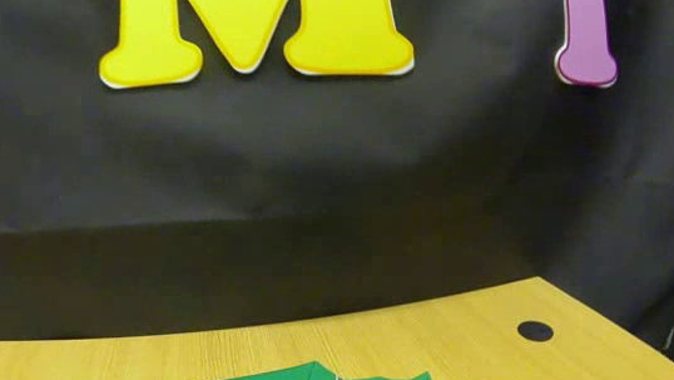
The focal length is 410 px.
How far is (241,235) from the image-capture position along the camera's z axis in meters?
0.382

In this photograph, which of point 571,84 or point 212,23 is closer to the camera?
point 212,23

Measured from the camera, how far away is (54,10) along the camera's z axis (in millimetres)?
279

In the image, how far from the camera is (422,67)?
1.289 ft

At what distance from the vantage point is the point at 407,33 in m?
0.384

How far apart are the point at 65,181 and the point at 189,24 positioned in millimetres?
203

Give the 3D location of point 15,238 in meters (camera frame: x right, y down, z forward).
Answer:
(-0.317, 0.044, 0.299)

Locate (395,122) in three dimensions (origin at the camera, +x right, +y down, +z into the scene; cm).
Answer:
(6.0, -7.8, 39.3)

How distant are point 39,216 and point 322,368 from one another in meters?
0.337

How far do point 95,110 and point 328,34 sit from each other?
0.230 m

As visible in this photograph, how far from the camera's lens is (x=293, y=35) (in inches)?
13.74

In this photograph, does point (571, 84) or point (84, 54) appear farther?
point (571, 84)

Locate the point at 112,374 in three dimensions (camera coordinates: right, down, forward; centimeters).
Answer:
(-22.8, 21.3, 32.0)

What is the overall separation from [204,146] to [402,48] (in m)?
0.225

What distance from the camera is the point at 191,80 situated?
332mm

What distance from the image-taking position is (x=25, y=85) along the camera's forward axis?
0.909 feet

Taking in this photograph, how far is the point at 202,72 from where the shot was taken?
33.4 centimetres

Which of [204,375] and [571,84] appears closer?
[204,375]

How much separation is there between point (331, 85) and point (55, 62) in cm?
26.2

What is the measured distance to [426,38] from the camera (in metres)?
0.390

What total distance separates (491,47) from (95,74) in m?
0.413
